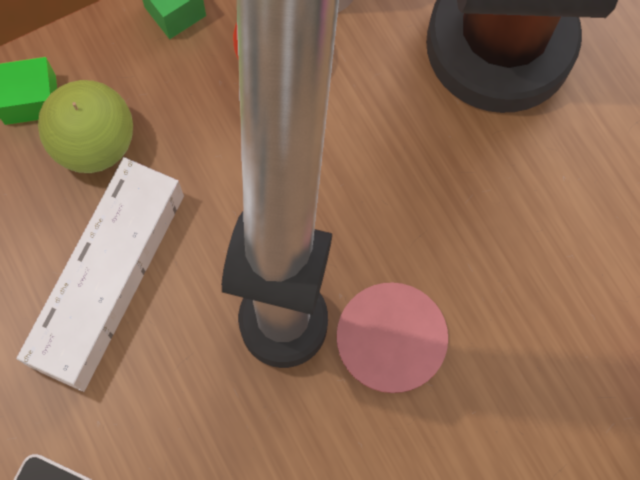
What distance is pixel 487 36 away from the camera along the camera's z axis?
805mm

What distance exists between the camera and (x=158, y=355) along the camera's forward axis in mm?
799

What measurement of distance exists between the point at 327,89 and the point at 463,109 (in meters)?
0.44

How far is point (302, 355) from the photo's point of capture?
0.77m

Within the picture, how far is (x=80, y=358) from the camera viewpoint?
75.8 cm

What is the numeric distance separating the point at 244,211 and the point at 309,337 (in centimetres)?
24.0

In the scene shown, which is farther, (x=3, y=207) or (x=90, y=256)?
(x=3, y=207)

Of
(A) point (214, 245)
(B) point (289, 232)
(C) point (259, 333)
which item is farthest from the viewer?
(A) point (214, 245)

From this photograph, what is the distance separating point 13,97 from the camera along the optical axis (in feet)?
2.71

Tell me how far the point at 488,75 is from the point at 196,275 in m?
0.29

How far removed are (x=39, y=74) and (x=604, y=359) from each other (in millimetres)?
517

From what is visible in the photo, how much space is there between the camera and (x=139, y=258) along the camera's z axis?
785 mm

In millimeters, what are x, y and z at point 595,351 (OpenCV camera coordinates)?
(221, 90, 804)

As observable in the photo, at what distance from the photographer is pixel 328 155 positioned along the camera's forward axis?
2.789 feet

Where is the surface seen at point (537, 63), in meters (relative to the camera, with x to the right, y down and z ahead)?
(0.182, -0.148, 0.839)

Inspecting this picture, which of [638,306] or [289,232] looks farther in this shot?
[638,306]

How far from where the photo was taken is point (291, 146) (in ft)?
1.52
